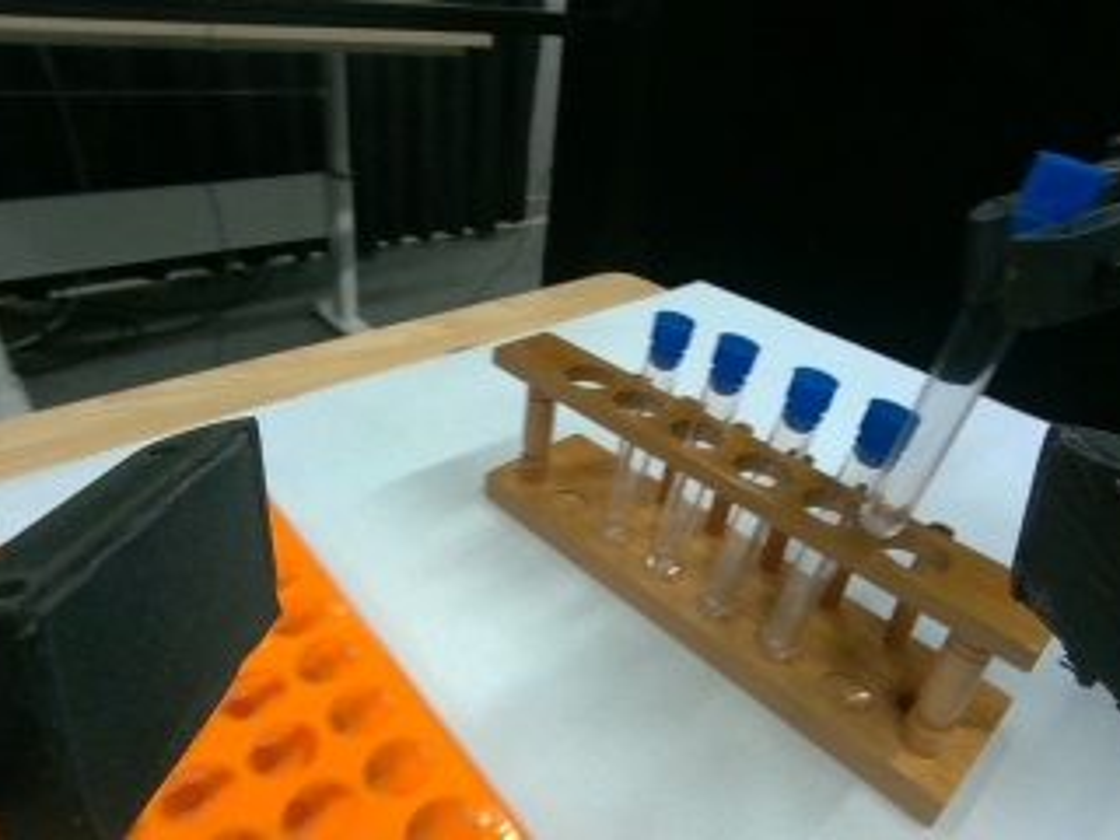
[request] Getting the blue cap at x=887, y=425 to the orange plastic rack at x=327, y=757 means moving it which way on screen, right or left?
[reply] left
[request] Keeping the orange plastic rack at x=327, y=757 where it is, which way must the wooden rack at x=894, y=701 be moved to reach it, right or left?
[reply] left
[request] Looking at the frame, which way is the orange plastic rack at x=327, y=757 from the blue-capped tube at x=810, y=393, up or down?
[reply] down
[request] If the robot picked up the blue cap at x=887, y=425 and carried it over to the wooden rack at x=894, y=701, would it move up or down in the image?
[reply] down
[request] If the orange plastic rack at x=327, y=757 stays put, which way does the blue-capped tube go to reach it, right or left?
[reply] left
